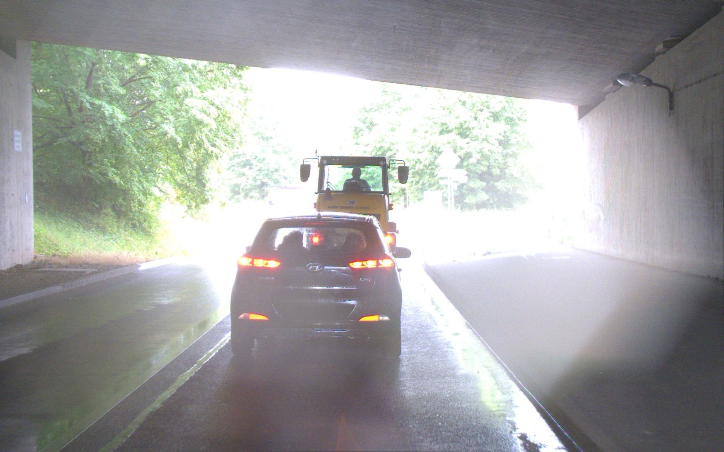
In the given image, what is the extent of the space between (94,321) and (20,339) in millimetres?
2576

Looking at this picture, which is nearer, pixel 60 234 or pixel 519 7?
pixel 519 7

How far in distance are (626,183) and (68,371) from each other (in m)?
22.9

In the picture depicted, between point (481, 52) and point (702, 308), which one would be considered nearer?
point (702, 308)

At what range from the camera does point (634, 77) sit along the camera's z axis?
107ft

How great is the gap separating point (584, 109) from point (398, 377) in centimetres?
2814

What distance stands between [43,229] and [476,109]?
4393cm

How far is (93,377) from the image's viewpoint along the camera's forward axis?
1163cm

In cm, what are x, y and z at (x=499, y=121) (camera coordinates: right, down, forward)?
(775, -548, 7141)

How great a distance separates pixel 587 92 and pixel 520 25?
31.5ft

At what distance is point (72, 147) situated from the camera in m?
41.5

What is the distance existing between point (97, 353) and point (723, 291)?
1069 centimetres

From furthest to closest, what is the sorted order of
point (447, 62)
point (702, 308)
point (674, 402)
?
point (447, 62), point (702, 308), point (674, 402)

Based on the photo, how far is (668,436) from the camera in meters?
8.01

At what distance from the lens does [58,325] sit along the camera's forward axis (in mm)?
15972

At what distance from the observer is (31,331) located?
15573 mm

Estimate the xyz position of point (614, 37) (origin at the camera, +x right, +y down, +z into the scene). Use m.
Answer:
(5.38, -3.86, 27.22)

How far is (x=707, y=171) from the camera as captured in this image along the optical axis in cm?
2456

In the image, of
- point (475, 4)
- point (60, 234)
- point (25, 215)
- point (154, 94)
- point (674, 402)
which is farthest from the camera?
point (154, 94)

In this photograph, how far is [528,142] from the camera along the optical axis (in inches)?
2834

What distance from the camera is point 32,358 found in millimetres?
13099

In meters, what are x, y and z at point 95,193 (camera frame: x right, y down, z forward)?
(-8.19, -0.87, 40.13)

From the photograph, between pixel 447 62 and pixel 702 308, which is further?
pixel 447 62
